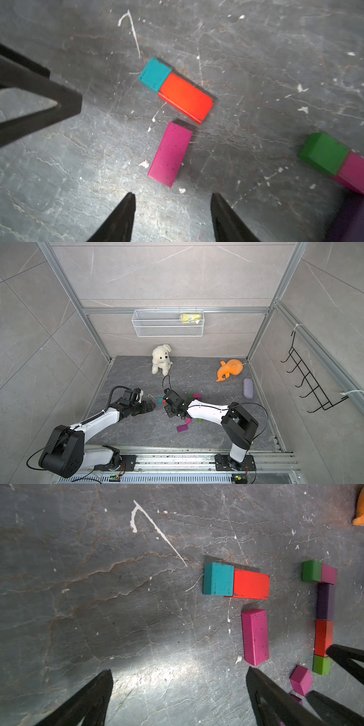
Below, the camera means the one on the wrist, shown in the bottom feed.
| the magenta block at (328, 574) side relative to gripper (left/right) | right |
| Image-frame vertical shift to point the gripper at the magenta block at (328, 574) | up |
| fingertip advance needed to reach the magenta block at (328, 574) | 17.7 centimetres |
